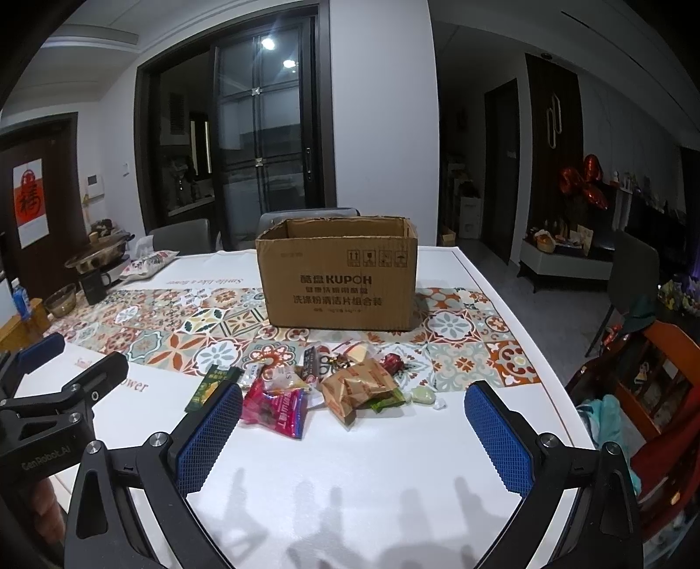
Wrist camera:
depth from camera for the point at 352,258 363 mm
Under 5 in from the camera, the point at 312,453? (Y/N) N
